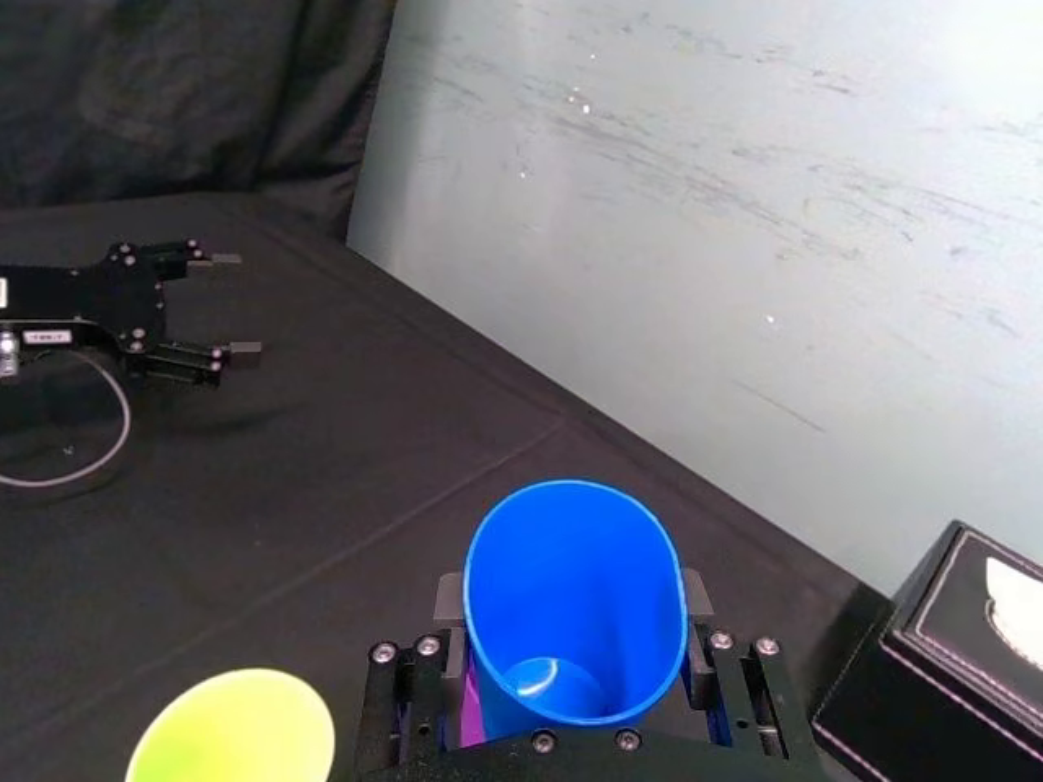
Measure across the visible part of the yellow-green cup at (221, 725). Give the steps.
Actual span ≈ 6.0 cm
Endpoints: (150, 725), (333, 725)
Span in pixels = 333 − 150 = 183 px
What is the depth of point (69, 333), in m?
0.359
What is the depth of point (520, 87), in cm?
85.8
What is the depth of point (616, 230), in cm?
81.9
